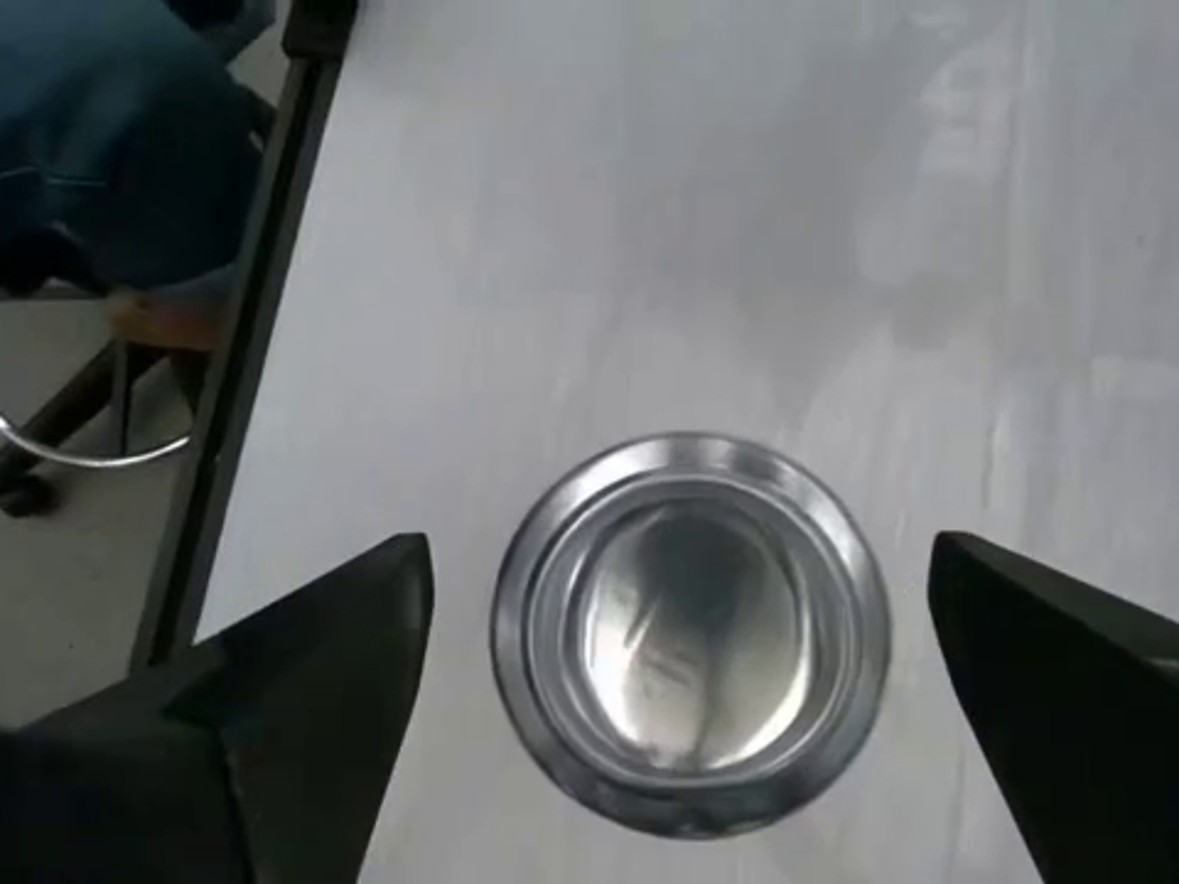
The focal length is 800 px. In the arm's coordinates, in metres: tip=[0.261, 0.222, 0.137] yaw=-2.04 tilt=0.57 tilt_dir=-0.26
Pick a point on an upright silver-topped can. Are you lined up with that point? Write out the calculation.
Upright silver-topped can: at (691, 627)
Where the gripper would land: (693, 577)
Gap right in the image ≈ 0.000 m
Gap up in the image ≈ -0.008 m
Image right, in the arm's axes = (cos(yaw), sin(yaw)) = (cos(-2.04), sin(-2.04)) = (-0.452, -0.892)
Image up, in the arm's axes = (-sin(yaw), cos(yaw)) = (0.892, -0.452)
Move = gap right · image right + gap up · image up = 0.000 · (-0.452, -0.892) + (-0.008) · (0.892, -0.452) = (-0.007, 0.004) m
Goal = tip + move = (0.261, 0.222) + (-0.007, 0.004) = (0.254, 0.226) m
Length of the move = √((-0.007)² + 0.004²) = 0.008 m
Lined up (within 0.02 m)? 0.008 < 0.02, so yes
